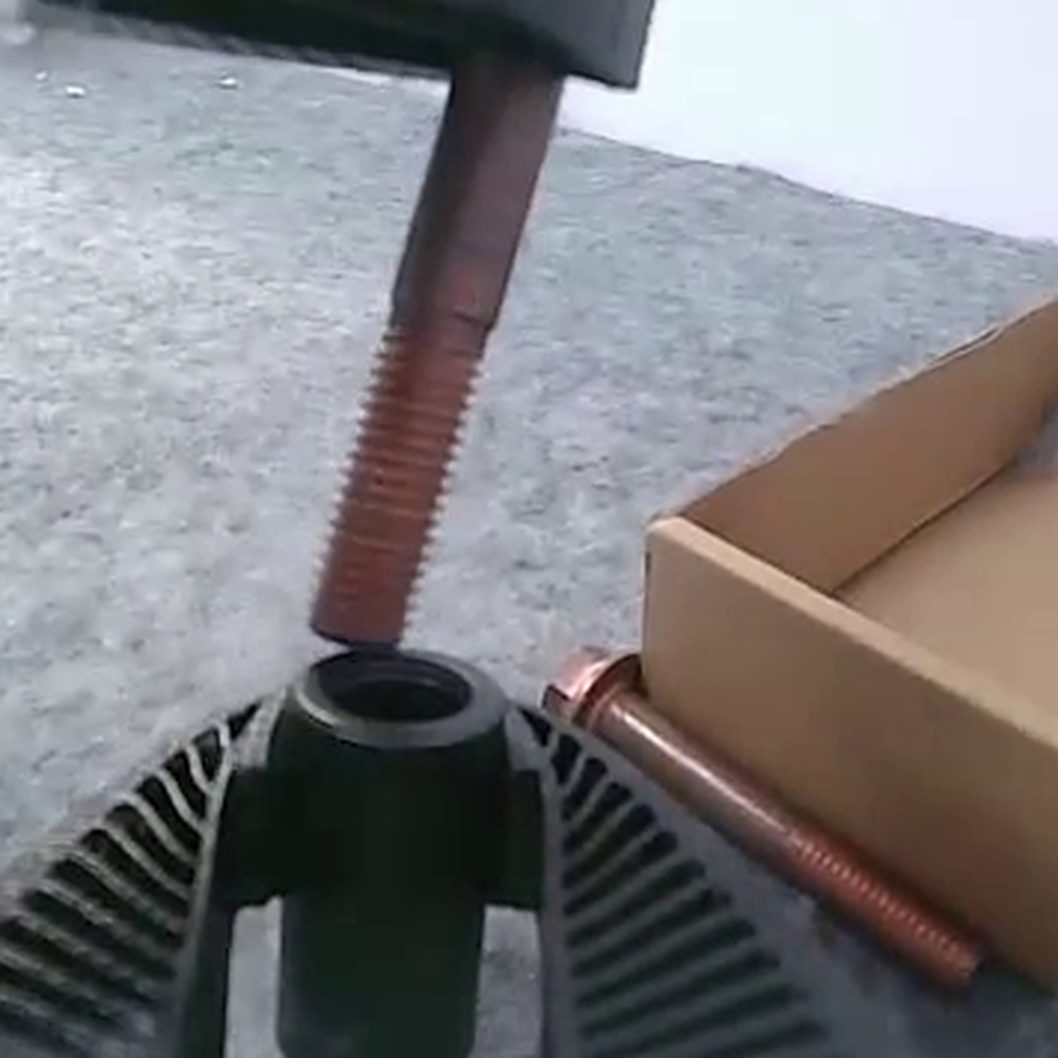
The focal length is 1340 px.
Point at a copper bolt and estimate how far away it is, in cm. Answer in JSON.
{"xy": [592, 693], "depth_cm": 21.5}
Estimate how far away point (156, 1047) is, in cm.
8.2
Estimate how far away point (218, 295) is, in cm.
39.4
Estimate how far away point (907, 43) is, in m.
0.457
